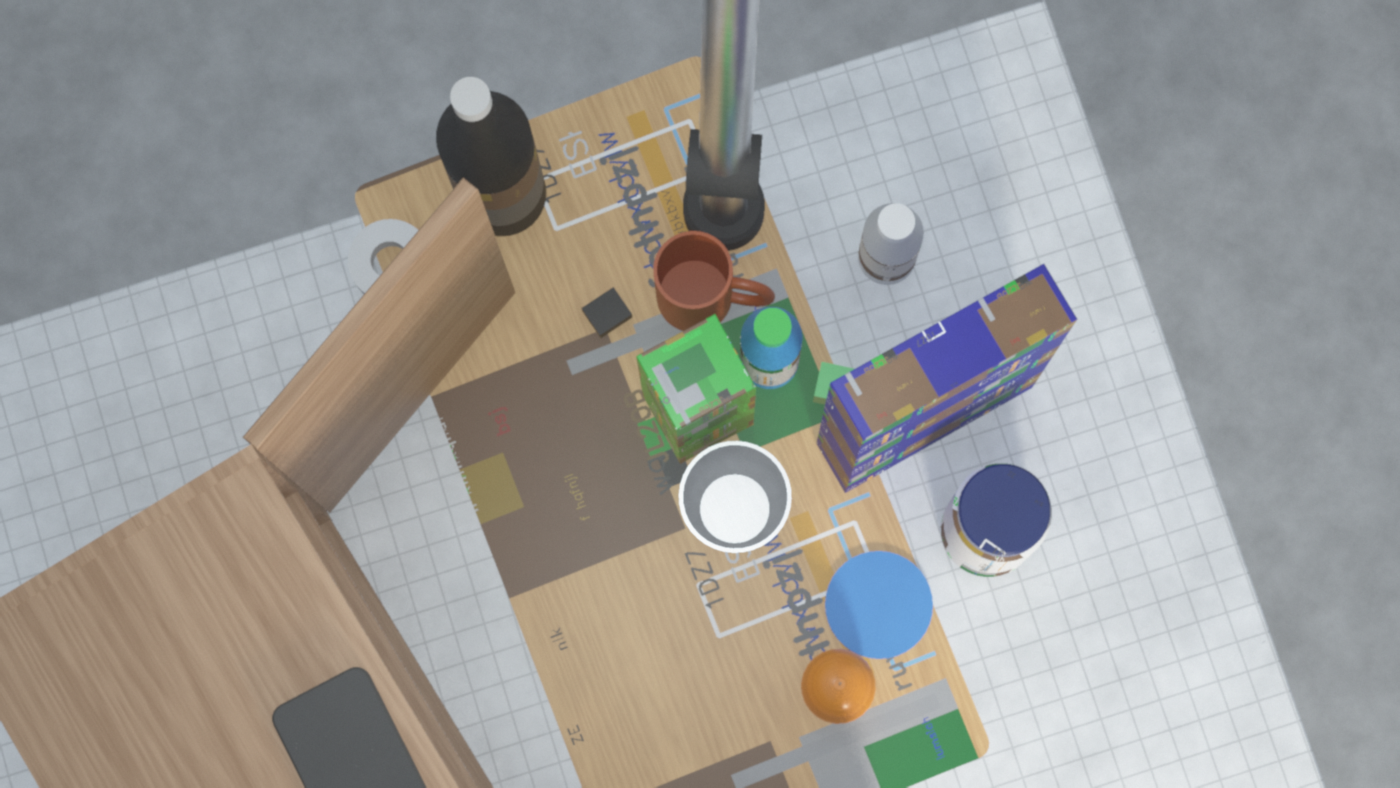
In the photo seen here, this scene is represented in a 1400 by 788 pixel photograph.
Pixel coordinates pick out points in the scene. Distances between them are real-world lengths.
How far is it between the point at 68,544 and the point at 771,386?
23.93 inches

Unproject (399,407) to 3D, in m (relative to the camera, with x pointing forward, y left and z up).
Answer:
(2.216, 0.248, -0.011)

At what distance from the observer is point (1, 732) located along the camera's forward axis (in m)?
2.24

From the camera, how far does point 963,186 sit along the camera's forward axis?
2.31 m

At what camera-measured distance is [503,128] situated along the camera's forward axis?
2090 millimetres

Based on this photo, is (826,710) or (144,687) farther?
(826,710)

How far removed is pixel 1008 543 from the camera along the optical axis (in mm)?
2117

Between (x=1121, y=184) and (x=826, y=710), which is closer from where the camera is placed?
(x=826, y=710)

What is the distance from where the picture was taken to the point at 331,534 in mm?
2256

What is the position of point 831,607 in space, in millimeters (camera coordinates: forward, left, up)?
(2249, -110, -179)

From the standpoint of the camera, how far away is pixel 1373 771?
2.85 m

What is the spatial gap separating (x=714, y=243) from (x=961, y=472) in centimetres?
28.9

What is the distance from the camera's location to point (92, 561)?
1898 millimetres

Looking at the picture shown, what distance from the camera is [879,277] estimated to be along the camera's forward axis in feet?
7.47

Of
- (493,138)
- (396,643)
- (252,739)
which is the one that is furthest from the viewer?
(396,643)

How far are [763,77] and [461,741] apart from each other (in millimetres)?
1024

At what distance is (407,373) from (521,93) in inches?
34.78
